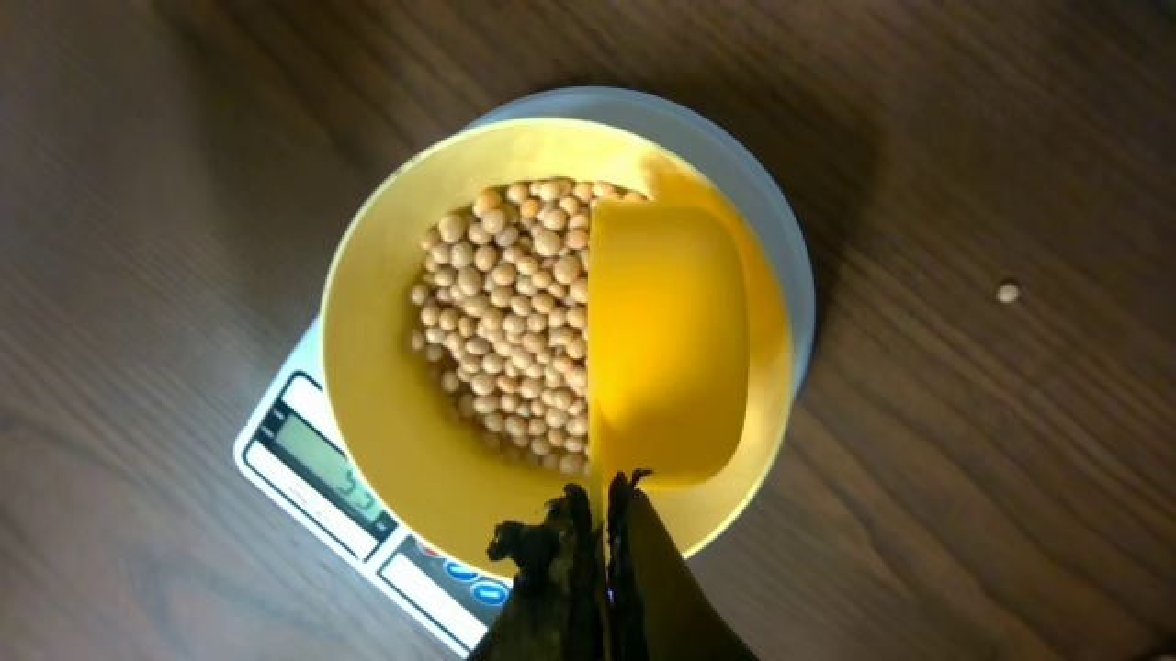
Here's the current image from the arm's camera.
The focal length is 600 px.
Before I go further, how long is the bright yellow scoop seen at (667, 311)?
5.6 centimetres
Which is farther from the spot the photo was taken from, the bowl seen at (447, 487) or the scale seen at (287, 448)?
the scale
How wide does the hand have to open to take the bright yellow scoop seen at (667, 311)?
3.1 centimetres
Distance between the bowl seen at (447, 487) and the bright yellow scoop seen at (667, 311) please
9.7 centimetres
